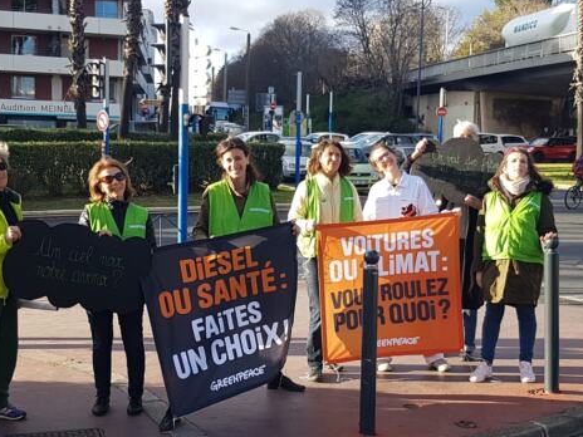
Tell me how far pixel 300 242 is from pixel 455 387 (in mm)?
1623

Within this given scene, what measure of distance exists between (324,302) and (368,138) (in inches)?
1170

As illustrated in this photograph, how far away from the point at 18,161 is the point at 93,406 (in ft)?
59.5

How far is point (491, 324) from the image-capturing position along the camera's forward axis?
23.7 feet

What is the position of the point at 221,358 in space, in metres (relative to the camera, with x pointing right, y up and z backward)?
(-0.46, -0.92, -6.07)

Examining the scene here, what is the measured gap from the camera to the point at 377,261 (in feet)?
18.9

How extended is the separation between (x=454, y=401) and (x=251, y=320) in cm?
164

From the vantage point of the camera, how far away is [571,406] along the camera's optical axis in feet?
21.4

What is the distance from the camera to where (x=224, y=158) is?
6581mm

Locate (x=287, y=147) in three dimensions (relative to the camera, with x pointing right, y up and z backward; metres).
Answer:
(-0.16, 2.49, -32.71)

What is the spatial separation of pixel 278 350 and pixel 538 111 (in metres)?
65.1

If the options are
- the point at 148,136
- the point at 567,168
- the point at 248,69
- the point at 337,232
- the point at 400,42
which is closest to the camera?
the point at 337,232

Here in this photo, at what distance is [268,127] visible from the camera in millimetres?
53483

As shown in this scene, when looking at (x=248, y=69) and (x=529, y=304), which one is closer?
(x=529, y=304)

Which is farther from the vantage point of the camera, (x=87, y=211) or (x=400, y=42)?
(x=400, y=42)

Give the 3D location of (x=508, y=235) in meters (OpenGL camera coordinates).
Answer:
(1.66, -0.13, -7.10)

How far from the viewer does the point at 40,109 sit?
211ft

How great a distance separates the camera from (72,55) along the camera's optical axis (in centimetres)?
3057

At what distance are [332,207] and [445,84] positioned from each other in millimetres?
58647

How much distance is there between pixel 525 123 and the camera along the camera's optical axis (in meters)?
67.9

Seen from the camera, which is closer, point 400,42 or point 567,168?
point 567,168

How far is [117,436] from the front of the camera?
578 cm

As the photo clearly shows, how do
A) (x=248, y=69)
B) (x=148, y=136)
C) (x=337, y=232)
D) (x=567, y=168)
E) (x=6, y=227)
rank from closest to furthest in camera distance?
1. (x=6, y=227)
2. (x=337, y=232)
3. (x=148, y=136)
4. (x=567, y=168)
5. (x=248, y=69)
